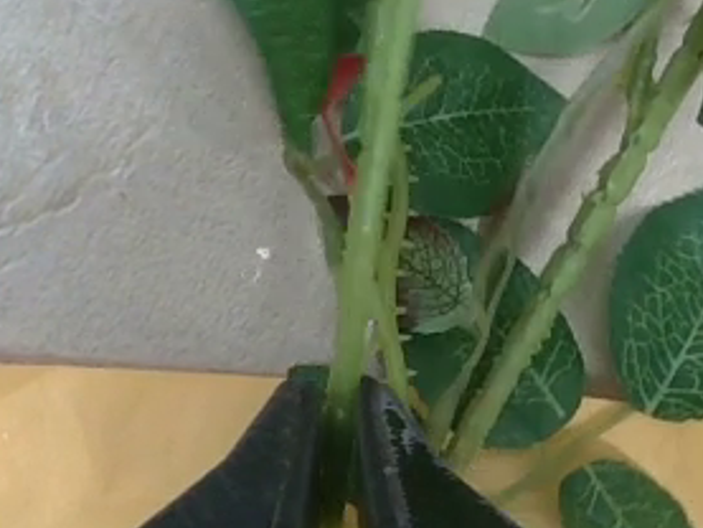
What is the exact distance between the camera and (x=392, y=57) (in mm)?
135

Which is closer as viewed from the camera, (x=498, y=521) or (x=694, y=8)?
(x=498, y=521)

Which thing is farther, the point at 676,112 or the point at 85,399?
the point at 676,112

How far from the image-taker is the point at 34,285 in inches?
6.21

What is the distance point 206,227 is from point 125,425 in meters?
0.034

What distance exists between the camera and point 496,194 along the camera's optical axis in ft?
0.549

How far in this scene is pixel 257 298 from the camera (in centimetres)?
16.5

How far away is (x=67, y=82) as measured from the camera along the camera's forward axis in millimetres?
158

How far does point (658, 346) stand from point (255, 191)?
7.2 cm

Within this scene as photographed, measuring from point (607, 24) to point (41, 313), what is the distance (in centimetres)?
10.7

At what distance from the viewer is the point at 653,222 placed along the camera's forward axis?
0.174 metres

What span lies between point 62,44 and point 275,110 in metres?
0.035

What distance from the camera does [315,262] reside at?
16.7 cm

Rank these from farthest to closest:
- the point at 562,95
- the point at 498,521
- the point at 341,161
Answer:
the point at 562,95, the point at 341,161, the point at 498,521

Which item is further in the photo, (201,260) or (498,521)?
(201,260)

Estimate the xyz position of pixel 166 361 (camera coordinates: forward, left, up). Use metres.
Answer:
(0.162, 0.030, -0.016)

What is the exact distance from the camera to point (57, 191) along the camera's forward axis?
158 mm

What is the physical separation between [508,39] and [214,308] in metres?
0.068

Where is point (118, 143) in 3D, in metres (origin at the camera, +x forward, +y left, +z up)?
(0.160, 0.037, 0.019)

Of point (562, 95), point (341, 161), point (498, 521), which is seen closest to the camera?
point (498, 521)

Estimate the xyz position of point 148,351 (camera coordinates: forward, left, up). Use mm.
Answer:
(161, 33, -14)

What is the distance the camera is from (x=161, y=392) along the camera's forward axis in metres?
0.160

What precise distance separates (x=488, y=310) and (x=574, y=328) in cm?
1.8
